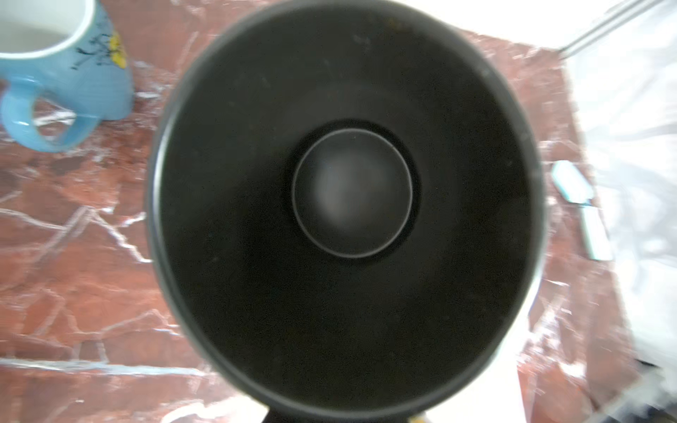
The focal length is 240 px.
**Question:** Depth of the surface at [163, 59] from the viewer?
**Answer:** 26.2 cm

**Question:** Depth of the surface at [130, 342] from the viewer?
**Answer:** 22.0 cm

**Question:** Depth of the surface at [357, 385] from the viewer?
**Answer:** 6.6 cm

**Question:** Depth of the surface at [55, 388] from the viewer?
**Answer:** 19.9 cm

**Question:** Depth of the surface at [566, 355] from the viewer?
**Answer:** 42.7 cm

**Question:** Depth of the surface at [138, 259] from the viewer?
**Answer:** 23.0 cm

